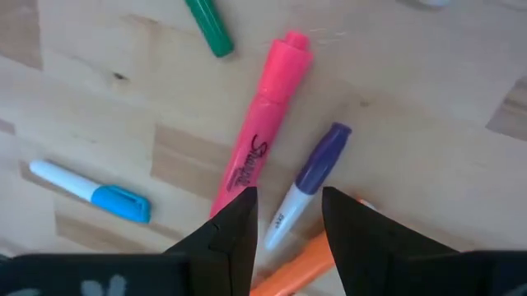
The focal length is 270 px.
Scanning the image from left to right, is the purple-capped marker located at x=324, y=155 passed before the green marker located at x=222, y=41?
Answer: no
Which of the purple-capped marker located at x=324, y=155 or the green marker located at x=222, y=41 would come nearer the other if slid leftward in the camera's view?
Answer: the purple-capped marker
